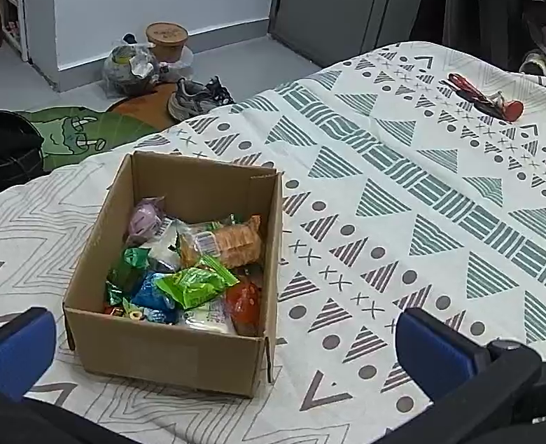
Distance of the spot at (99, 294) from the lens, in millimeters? Approximately 439 mm
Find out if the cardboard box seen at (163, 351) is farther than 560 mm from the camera No
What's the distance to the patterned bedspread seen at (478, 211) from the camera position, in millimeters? Approximately 650 mm
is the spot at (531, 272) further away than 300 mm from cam Yes
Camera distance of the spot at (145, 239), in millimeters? Approximately 504 mm
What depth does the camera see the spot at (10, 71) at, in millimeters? Approximately 1550 mm
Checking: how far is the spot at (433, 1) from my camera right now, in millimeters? Approximately 1122 mm
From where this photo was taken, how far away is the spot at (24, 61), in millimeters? Approximately 1597 mm
